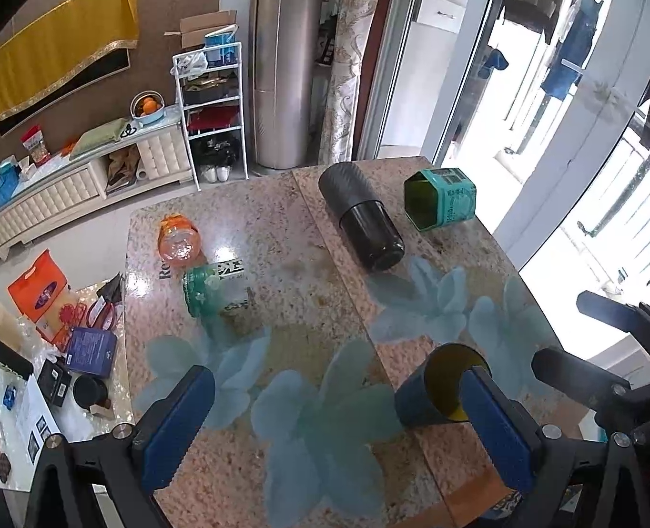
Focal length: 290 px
What's the camera depth reading for the spot at (276,92), in centimeters? Reply in plain English.
From where the picture was taken, the spot at (276,92) is about 138 cm away.
Tell me the distance from the camera to the spot at (193,141). (Unit: centimeters) Reply in plain English.
The estimated depth of the spot at (193,141) from the camera is 152 cm.
Compute the depth of the spot at (208,252) in camera coordinates. (Unit: centimeters) Reply in plain English.
Looking through the camera, the spot at (208,252) is about 44 cm away.
